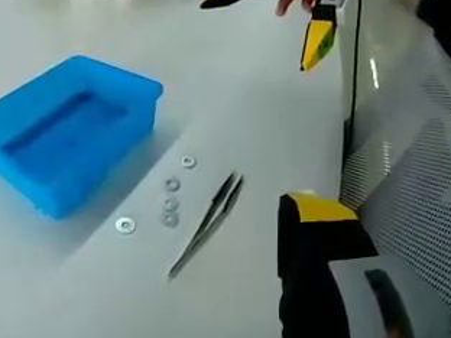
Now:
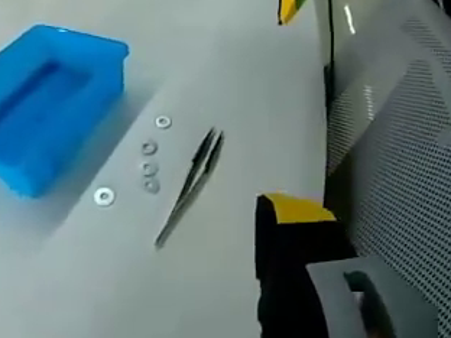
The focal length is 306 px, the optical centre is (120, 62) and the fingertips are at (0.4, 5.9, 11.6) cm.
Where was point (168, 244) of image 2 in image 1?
[182, 275]
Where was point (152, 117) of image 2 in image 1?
[178, 156]
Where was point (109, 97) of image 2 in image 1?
[139, 132]
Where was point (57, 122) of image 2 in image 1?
[91, 150]
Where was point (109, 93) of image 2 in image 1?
[140, 128]
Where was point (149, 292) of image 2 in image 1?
[159, 317]
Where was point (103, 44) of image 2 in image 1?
[139, 81]
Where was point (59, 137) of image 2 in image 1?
[89, 164]
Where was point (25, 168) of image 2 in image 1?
[53, 189]
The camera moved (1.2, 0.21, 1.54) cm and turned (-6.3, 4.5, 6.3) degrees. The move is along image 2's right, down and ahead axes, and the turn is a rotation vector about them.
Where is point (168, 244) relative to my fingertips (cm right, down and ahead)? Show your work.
Match in image 1: (182, 275)
Lens distortion: too large to triangulate
Depth ≈ 18.4 cm
Right of the camera ≈ 3.4 cm
Down from the camera ≈ 12.8 cm
From the fingertips = (right, down, depth) - fingertips = (3.4, 12.8, 18.4) - (0.4, 5.9, 11.6) = (3.0, 6.9, 6.8) cm
If I closed now, would that point be between the fingertips? no
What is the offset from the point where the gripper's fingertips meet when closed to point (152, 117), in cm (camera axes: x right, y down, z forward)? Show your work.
Match in image 1: (178, 156)
Lens distortion: small
Without the rotation = (178, 156) rotated by (6.3, -4.5, -6.3) degrees = (160, 114)
Disparity in x = 160 - 152 = 8 px, too small to triangulate
Depth ≈ 28.6 cm
Right of the camera ≈ 3.1 cm
Down from the camera ≈ 5.3 cm
From the fingertips = (right, down, depth) - fingertips = (3.1, 5.3, 28.6) - (0.4, 5.9, 11.6) = (2.7, -0.6, 17.0) cm
If I closed now, would that point be between the fingertips? no
